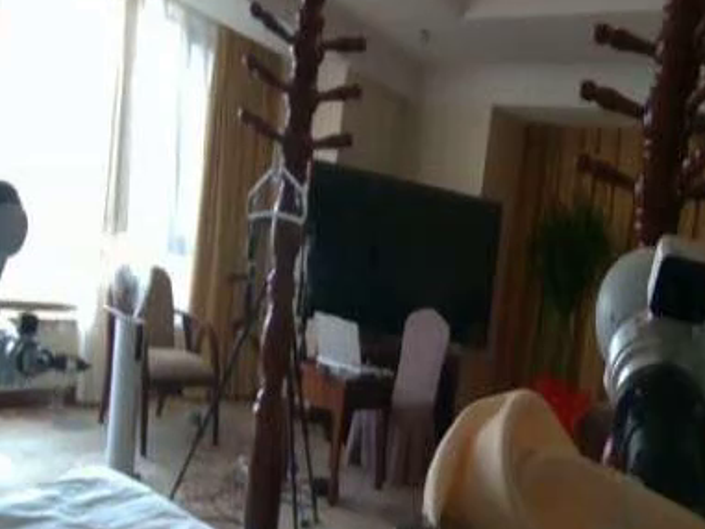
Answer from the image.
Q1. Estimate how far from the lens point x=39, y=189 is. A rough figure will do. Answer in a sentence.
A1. Point x=39, y=189 sits about 4.4 m away.

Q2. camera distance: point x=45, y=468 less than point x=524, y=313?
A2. yes

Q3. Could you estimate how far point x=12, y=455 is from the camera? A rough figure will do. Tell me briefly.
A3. About 3.4 m from the camera.

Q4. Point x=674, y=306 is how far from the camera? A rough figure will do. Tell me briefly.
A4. Estimated at 0.4 m.

